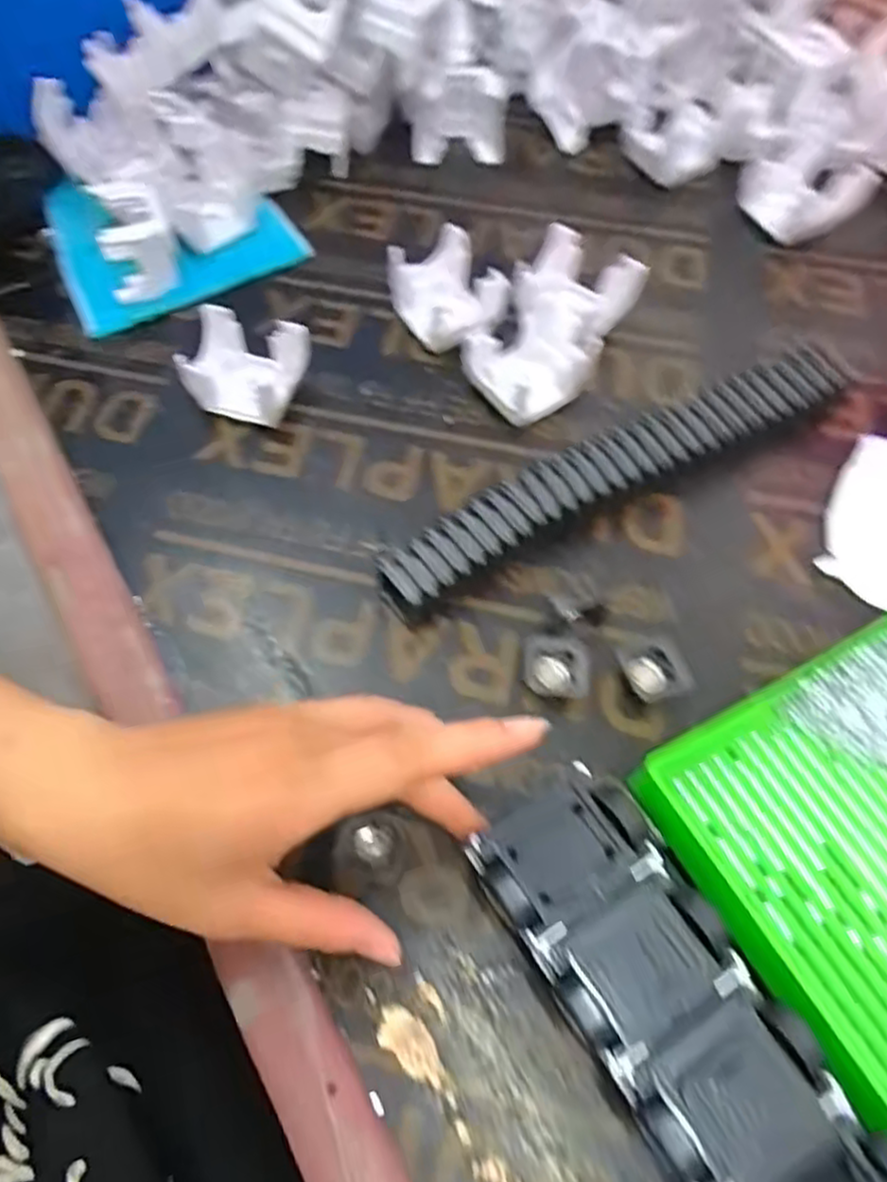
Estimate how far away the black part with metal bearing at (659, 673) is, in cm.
32.9
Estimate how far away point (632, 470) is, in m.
0.35
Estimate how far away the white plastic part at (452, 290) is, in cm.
41.9
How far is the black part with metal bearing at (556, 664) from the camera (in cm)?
33.0
